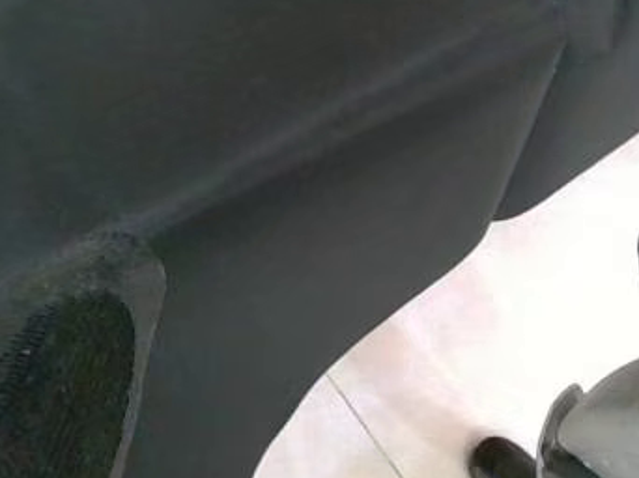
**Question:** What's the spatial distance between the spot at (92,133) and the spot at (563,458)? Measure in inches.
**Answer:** About 19.4 in

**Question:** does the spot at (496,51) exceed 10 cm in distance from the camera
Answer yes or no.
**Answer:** Yes

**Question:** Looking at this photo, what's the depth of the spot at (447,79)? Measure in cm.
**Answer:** About 24.9 cm

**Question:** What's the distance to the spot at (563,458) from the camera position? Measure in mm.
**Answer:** About 594 mm

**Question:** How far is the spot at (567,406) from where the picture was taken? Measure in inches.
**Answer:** About 25.9 in

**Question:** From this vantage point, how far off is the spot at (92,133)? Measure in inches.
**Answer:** About 8.7 in

